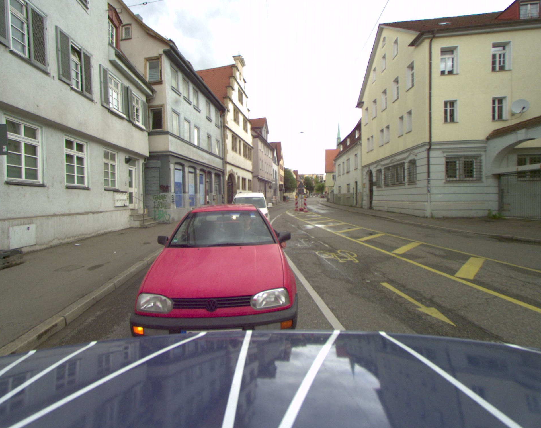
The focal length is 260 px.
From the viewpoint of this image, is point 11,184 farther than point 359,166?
No

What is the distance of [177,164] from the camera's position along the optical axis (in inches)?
575

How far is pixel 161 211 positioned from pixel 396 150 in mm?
17153

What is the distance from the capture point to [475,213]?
16.3 metres

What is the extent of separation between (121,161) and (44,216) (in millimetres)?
4698

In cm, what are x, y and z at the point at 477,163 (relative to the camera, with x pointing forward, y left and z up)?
(1641, -1220, 306)

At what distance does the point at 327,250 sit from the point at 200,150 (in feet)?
43.7

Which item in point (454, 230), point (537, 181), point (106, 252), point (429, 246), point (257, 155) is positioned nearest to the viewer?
point (106, 252)

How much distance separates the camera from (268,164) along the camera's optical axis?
4430 centimetres

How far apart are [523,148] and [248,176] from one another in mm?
23467

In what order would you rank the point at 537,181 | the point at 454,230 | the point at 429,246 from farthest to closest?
the point at 537,181 → the point at 454,230 → the point at 429,246

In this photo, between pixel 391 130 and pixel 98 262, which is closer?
pixel 98 262

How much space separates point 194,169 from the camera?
17.1 metres

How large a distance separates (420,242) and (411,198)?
32.9ft

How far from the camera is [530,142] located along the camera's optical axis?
13.9 metres

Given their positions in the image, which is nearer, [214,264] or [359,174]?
[214,264]

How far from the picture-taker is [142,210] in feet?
42.2

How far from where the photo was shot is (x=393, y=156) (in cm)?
2051

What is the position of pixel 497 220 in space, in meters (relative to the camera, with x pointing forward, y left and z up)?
(15.55, -12.43, -0.28)

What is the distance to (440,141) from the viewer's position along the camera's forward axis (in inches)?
629

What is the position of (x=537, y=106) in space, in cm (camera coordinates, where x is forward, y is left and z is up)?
(1557, -1481, 606)

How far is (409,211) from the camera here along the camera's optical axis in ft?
60.5

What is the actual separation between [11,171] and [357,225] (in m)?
14.1
